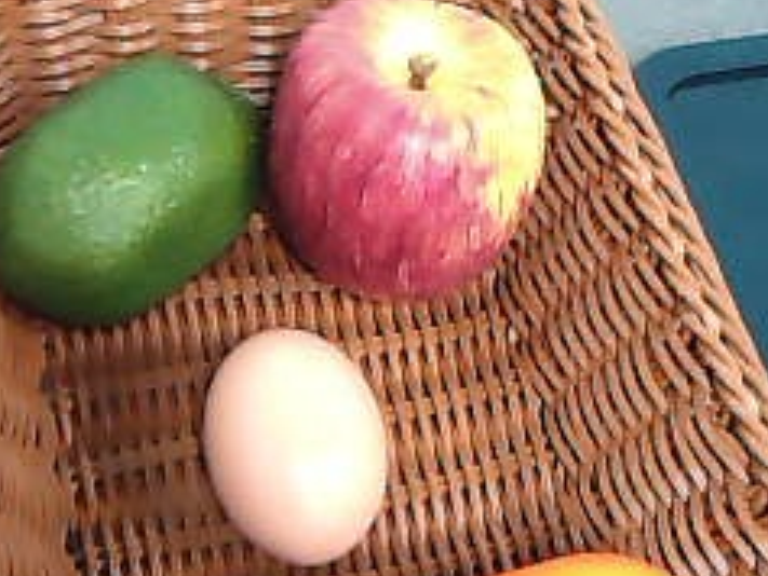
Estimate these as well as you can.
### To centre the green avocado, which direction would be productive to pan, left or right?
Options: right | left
left

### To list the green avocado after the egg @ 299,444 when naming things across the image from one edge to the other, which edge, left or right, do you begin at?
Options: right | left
right

